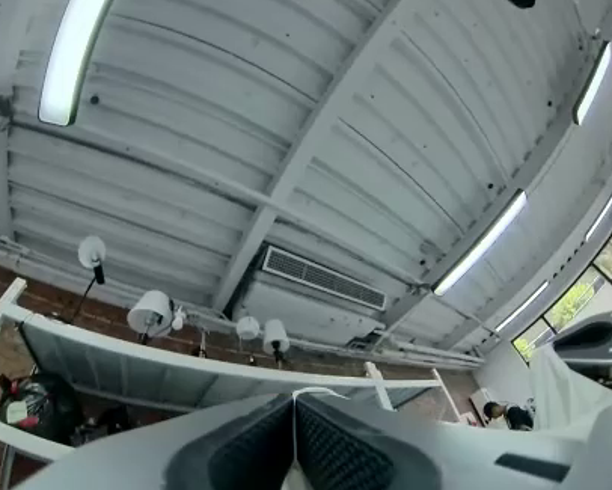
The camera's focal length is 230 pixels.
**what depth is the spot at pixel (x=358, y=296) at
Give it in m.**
1.88 meters

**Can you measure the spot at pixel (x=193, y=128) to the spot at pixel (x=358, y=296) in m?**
1.71 meters

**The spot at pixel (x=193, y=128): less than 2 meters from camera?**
Yes

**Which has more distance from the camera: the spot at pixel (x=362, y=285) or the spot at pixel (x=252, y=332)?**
The spot at pixel (x=362, y=285)

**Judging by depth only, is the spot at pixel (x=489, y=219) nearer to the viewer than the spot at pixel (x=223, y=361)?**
No

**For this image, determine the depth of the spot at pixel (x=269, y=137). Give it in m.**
1.35 meters

